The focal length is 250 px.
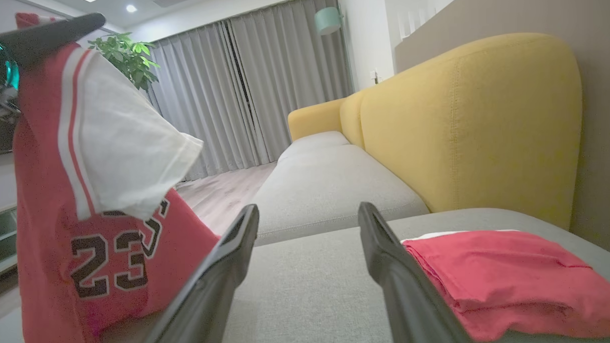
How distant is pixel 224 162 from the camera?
13.082 feet

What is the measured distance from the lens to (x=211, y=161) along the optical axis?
13.093 ft

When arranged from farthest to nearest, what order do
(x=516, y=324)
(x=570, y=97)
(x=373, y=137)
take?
(x=373, y=137), (x=570, y=97), (x=516, y=324)

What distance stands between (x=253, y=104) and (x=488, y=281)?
3856mm

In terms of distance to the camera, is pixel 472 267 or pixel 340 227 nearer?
pixel 472 267

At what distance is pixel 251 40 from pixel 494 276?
13.124 feet

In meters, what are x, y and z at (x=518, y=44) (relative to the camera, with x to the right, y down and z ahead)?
(0.442, -0.264, 0.508)

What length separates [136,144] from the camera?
230mm

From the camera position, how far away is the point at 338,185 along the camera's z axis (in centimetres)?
78.6

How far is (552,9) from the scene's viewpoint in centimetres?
56.7

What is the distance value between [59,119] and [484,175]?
2.298ft

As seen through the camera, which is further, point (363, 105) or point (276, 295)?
point (363, 105)

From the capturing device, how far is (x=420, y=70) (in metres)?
0.71

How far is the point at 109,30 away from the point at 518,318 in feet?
15.55

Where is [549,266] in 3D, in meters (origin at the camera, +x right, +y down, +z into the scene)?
(0.260, 0.100, 0.243)

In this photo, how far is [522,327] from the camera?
19.0 cm

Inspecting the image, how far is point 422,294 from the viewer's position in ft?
0.21

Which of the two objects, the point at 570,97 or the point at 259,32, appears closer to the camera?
the point at 570,97

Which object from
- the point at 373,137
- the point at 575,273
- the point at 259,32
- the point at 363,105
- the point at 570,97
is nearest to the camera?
the point at 575,273

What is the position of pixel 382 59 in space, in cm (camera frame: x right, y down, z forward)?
(61.2, -88.4, 201.4)

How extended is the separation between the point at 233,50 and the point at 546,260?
13.283 ft

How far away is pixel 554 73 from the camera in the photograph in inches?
19.35

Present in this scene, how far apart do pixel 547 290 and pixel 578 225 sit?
1.872ft
